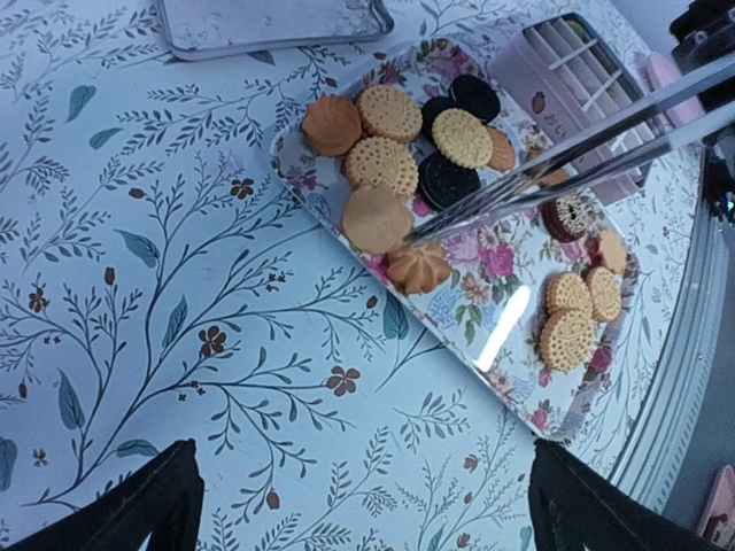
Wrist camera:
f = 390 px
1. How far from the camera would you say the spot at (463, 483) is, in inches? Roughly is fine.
9 in.
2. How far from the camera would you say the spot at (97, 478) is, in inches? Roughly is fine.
6 in.
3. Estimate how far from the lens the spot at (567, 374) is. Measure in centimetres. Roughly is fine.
27 cm.
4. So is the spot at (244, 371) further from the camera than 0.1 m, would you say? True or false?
True.
